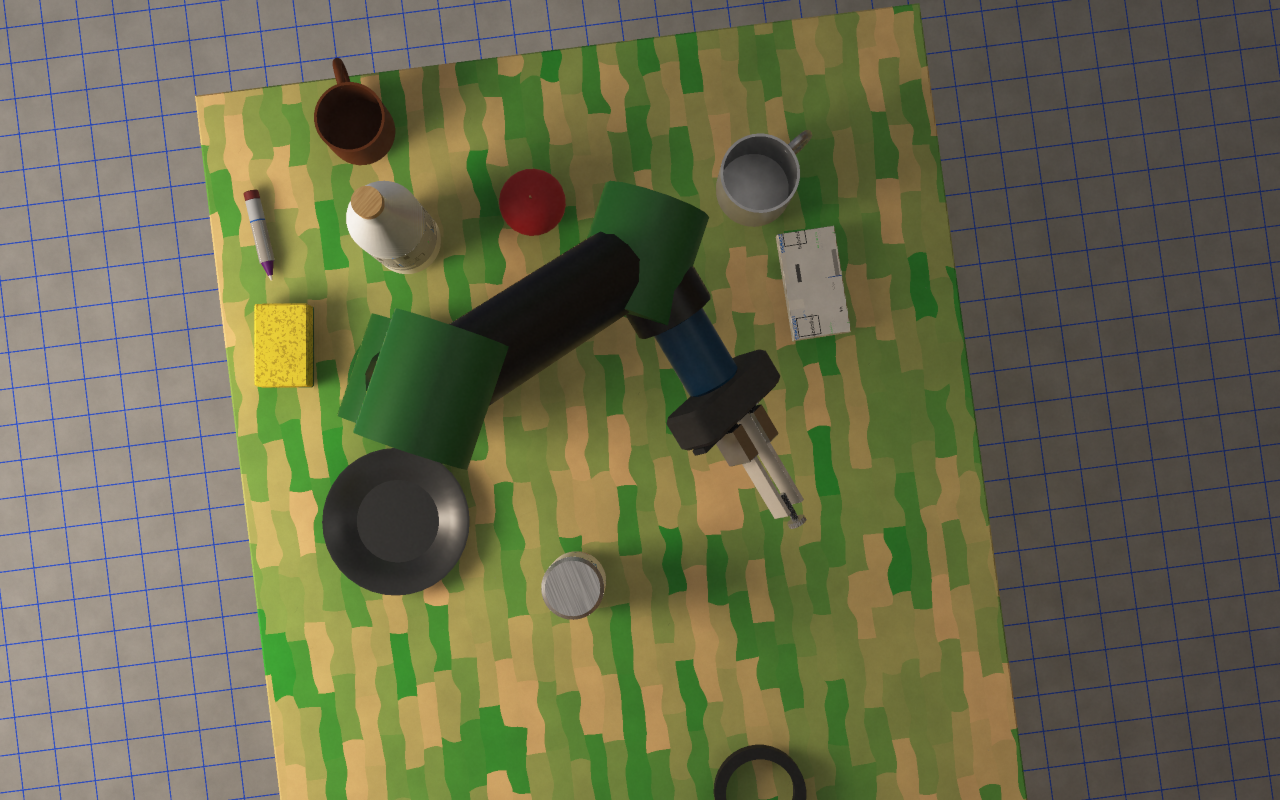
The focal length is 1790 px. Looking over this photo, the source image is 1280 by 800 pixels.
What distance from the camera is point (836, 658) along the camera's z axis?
2.00 metres

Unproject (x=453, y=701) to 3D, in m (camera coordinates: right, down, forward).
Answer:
(-0.207, 0.335, 1.993)

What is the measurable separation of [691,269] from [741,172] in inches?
12.66

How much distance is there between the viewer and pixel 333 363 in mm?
2006

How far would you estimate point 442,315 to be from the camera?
200.8 cm

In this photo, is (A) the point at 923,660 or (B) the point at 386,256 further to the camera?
(A) the point at 923,660

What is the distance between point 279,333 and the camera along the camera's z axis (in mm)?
1969

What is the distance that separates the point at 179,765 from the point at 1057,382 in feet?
4.66

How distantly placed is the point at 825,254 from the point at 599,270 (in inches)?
16.31

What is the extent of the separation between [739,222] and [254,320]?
1.816 ft

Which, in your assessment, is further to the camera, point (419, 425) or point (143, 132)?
point (143, 132)

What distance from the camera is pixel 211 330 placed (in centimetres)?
267.3

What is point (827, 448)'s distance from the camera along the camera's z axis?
2.00m

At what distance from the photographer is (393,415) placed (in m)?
1.52

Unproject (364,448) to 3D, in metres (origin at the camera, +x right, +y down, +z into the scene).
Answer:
(-0.308, 0.054, 2.002)

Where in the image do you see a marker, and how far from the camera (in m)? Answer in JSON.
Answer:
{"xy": [260, 231], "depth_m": 1.994}

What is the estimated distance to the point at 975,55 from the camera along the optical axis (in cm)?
268.8

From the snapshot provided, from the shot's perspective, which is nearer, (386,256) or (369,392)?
(369,392)
